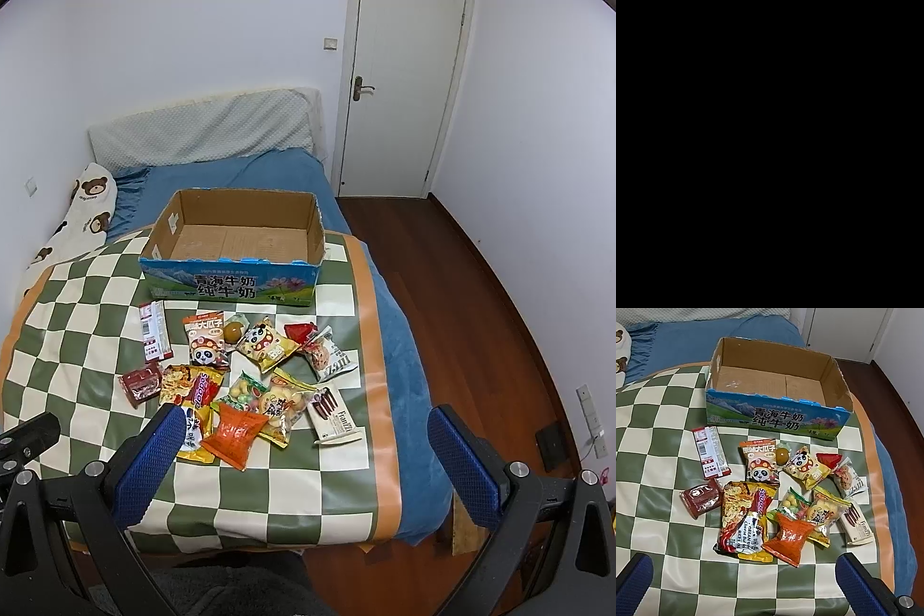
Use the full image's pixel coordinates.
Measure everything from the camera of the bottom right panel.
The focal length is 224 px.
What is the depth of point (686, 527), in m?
0.456
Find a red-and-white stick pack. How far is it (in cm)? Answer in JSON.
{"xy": [710, 452], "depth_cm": 49.9}
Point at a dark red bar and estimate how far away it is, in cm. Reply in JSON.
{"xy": [701, 497], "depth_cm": 46.7}
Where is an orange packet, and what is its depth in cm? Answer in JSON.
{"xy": [787, 539], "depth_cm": 42.3}
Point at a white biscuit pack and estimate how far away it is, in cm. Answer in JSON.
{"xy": [858, 526], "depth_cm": 44.2}
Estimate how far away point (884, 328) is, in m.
1.485
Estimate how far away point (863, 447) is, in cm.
53.2
